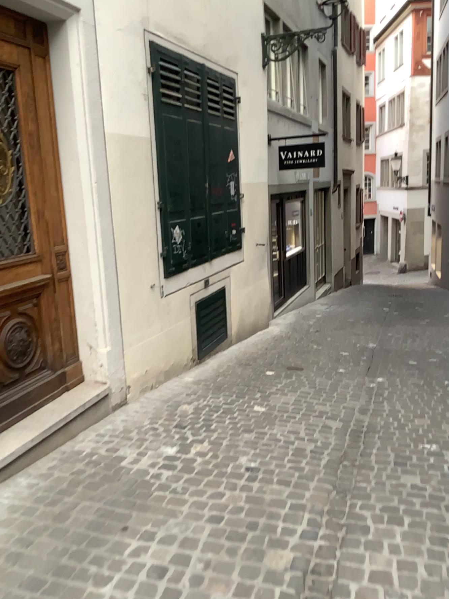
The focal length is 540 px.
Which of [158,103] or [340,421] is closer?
[340,421]

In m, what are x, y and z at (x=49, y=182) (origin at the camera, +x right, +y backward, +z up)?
(-1.20, -3.68, 0.80)

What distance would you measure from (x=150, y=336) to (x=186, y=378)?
0.59 m

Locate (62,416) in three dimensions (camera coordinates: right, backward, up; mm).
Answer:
(-1063, -3555, -769)

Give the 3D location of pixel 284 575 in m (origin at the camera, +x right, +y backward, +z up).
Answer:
(0.25, -2.25, -1.14)

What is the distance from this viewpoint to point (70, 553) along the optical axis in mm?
2420

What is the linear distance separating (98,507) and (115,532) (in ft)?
0.84

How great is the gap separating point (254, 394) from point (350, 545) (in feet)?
7.23

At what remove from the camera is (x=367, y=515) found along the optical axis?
2.68 meters

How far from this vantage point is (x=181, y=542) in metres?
2.49

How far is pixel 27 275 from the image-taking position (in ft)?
11.5

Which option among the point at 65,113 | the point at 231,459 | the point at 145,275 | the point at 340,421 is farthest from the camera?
the point at 145,275

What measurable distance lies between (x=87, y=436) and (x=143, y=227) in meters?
1.71

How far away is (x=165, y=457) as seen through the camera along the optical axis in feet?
11.0

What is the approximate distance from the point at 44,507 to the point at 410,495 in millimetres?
1906

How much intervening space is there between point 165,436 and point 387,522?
1594mm

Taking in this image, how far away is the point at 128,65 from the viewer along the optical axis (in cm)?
408

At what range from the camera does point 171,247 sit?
486 centimetres

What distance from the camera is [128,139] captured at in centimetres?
413

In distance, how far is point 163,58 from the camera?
4.60 meters

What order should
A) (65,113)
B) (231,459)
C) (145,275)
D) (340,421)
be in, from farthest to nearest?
(145,275), (340,421), (65,113), (231,459)

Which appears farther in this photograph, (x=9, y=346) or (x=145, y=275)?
(x=145, y=275)
